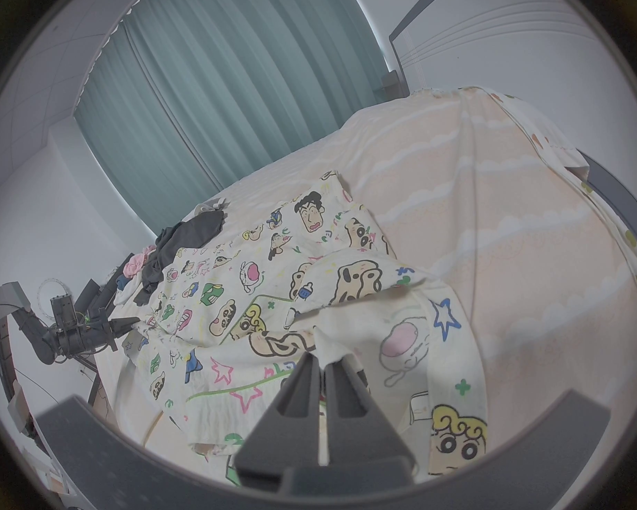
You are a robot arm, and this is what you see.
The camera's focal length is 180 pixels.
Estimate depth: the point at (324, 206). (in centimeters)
approximately 24.2 cm

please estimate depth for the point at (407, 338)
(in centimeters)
approximately 10.7 cm

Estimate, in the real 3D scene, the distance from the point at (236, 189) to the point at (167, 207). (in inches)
approximately 60.1 in

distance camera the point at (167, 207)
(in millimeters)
approximately 1723 mm

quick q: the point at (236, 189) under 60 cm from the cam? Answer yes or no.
no

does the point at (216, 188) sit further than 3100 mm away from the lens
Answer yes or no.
no

